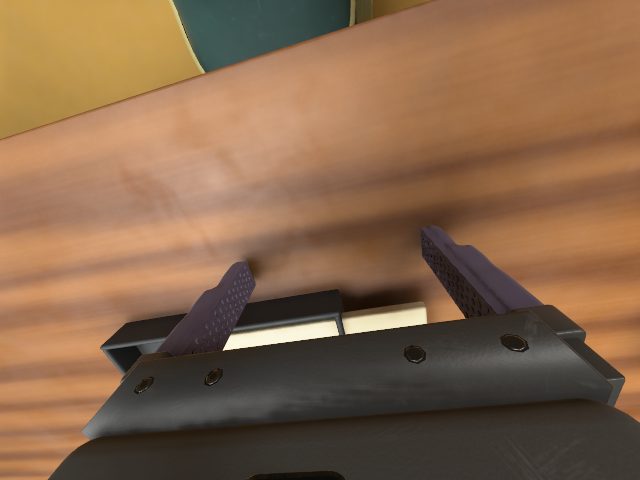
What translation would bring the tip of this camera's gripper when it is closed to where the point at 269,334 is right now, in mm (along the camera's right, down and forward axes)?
(-42, 53, 10)

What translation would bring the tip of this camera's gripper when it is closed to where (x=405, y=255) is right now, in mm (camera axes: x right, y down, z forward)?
(49, -2, 4)

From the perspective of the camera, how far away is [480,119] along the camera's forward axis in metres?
0.121

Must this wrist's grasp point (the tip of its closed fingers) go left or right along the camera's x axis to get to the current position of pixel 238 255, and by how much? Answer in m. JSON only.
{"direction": "left", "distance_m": 0.064}

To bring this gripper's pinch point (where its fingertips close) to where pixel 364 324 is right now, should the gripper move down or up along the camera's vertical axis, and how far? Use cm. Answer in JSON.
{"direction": "down", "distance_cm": 4.3}

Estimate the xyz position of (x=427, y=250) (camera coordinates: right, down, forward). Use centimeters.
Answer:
(6.0, 0.6, 13.1)

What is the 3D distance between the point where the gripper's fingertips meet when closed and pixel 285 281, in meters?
0.041

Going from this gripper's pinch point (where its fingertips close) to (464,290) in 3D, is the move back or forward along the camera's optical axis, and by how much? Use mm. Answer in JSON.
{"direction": "back", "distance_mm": 59}

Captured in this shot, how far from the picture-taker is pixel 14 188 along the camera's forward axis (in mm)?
151

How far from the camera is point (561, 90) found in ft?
0.374

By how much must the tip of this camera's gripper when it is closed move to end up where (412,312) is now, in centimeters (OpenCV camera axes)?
(5.0, 3.4, -0.4)

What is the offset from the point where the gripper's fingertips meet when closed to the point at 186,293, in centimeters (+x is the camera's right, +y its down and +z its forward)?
(-10.9, 2.9, 2.7)

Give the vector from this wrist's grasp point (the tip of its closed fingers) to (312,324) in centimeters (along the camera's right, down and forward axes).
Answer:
(-1.3, 4.4, 0.5)

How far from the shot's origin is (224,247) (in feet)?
0.528

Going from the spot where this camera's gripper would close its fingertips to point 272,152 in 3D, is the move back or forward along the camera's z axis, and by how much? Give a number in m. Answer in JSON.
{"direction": "back", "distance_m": 0.019}

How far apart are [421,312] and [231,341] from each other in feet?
0.429

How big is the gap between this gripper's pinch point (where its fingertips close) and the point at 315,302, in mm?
34

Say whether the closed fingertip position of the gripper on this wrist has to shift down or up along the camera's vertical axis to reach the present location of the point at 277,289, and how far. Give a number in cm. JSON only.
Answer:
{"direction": "down", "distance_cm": 2.5}

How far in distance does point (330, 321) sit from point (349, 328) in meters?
0.014
